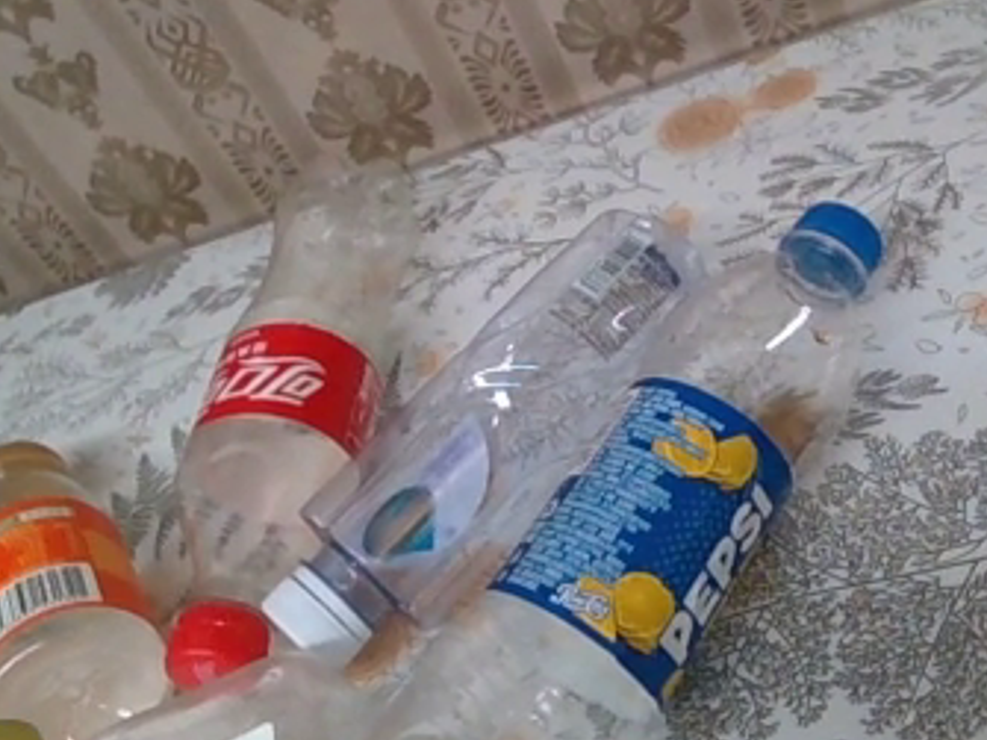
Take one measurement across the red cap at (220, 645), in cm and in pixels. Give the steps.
Actual size ≈ 3.0 cm
Edge pixels: (169, 645), (269, 645)
Size in pixels = 269 − 169 = 100 px
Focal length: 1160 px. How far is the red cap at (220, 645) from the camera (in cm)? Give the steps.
Distance from the camera = focal length × actual size ÷ size in pixels = 1160 × 3.0 ÷ 100 = 34.8 cm
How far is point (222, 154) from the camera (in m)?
0.621
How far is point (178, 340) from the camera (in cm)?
55.4
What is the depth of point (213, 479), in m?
0.387
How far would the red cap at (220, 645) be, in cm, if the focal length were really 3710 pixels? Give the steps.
Distance from the camera = focal length × actual size ÷ size in pixels = 3710 × 3.0 ÷ 100 = 111.3 cm
